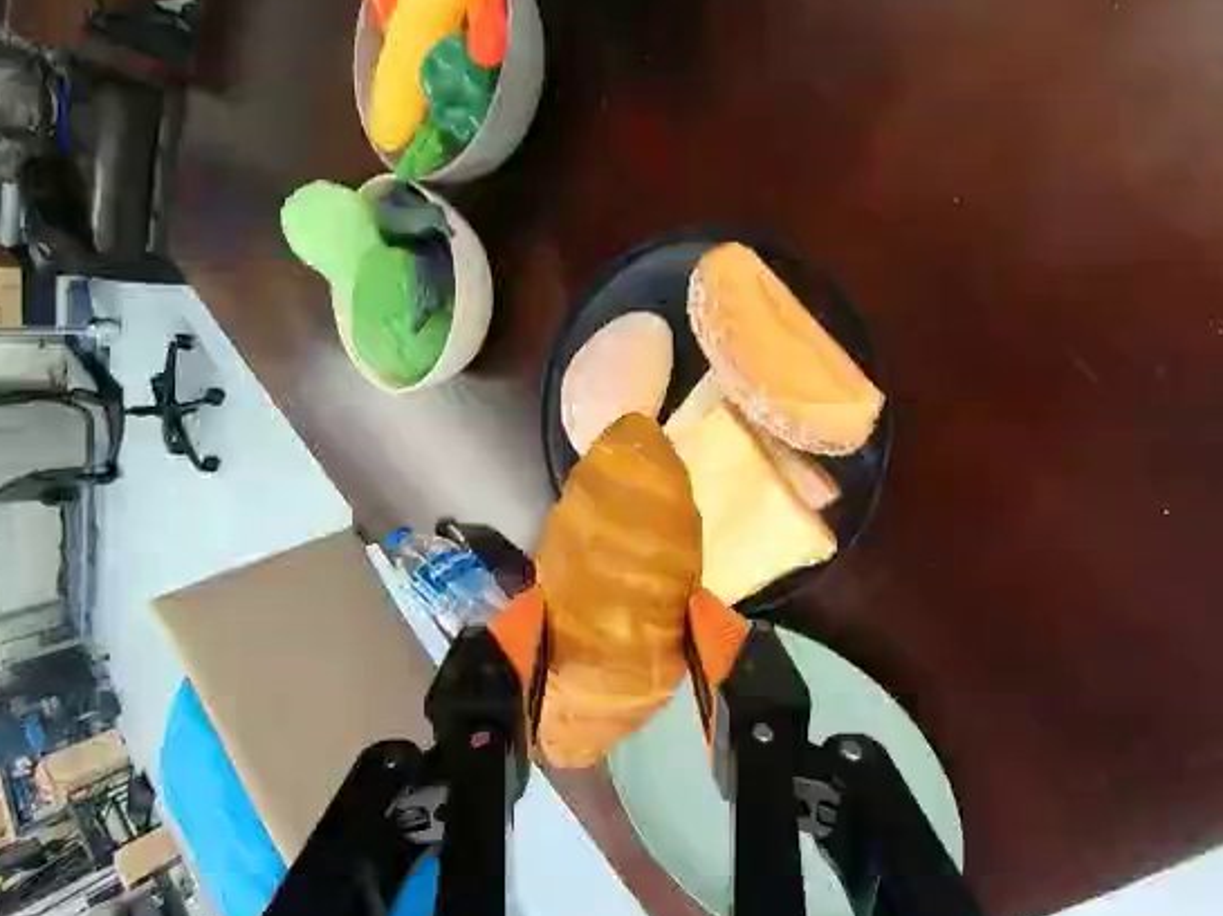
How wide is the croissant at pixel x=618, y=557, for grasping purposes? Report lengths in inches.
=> 2in
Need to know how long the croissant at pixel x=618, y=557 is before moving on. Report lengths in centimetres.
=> 11cm
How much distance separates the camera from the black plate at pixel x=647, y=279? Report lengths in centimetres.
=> 37cm
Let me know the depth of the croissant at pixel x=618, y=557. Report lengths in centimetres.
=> 17cm
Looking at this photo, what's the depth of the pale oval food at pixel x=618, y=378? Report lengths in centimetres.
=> 35cm
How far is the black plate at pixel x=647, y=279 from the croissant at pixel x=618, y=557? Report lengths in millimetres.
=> 269mm
